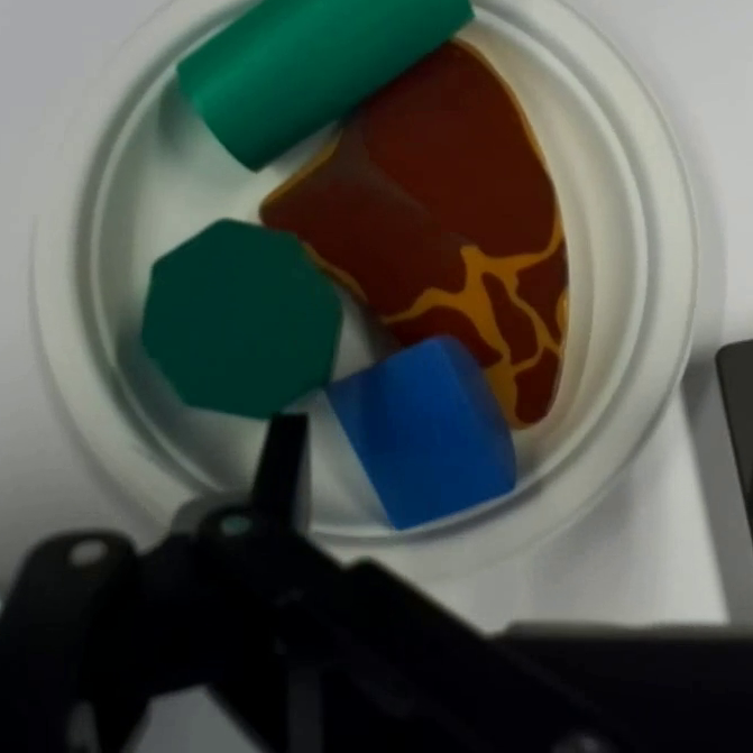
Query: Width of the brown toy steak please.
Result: 6.8cm, roughly.
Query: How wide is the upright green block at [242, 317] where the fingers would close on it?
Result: I'd put it at 4.0cm.
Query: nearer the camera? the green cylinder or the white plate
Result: It's the green cylinder.
